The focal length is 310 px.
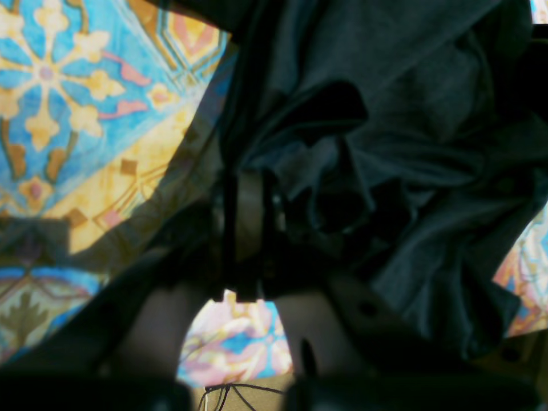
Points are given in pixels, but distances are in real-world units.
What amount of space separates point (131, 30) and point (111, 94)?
32 millimetres

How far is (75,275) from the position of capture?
0.442 ft

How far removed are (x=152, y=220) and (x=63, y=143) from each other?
0.171ft

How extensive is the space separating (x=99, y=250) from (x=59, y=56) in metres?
0.088

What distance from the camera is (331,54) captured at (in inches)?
6.88

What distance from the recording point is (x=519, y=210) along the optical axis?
0.257 m

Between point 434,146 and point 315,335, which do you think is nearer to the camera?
point 315,335

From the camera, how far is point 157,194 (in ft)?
0.491

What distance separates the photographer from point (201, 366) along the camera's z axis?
0.165 metres

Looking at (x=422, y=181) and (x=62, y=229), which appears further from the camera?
(x=422, y=181)

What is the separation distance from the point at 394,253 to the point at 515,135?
141 mm

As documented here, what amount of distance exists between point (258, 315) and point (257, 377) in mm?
37

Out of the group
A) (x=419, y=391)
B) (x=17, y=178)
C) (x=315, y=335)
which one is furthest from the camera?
(x=17, y=178)

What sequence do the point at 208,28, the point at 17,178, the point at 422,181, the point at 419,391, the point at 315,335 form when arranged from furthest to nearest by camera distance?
the point at 422,181
the point at 208,28
the point at 17,178
the point at 315,335
the point at 419,391

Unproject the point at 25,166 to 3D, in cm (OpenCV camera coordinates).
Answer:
(-10.7, -1.7, 12.4)

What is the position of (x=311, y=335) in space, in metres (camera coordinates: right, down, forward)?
(0.009, 0.032, 0.078)

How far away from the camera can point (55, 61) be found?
0.415 ft

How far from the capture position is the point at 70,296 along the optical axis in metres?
0.134

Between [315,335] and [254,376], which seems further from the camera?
[254,376]

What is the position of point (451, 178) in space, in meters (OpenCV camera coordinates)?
(0.127, -0.019, 0.237)

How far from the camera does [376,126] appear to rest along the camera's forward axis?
0.205 m

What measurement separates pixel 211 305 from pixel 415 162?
6.46 inches

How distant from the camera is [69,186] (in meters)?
0.132
